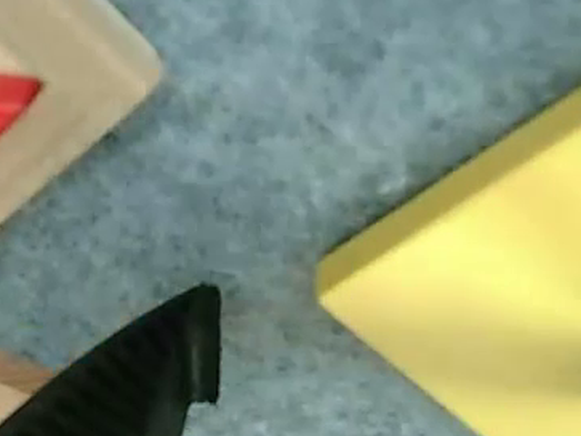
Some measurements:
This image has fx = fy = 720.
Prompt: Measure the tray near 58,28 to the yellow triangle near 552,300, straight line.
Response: roughly 7.6 cm

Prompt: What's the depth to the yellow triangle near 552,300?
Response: roughly 10.4 cm

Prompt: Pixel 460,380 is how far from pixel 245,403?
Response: roughly 4.7 cm

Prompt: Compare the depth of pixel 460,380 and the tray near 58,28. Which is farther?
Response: pixel 460,380

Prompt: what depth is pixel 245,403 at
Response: roughly 14.4 cm

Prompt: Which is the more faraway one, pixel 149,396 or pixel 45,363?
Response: pixel 45,363

